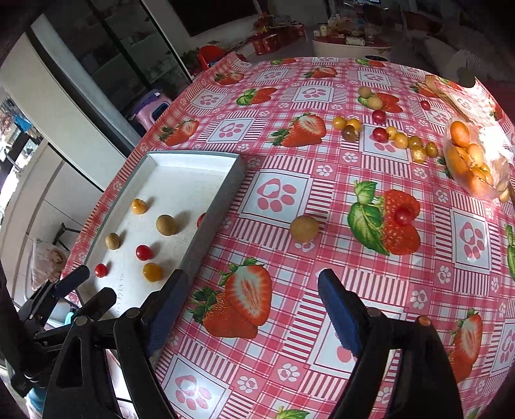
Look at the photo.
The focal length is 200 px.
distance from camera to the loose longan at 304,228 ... 17.5cm
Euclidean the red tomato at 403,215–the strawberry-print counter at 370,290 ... 7.9cm
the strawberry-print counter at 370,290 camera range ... 14.6cm
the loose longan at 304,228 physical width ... 2.6cm
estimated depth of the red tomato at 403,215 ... 15.1cm
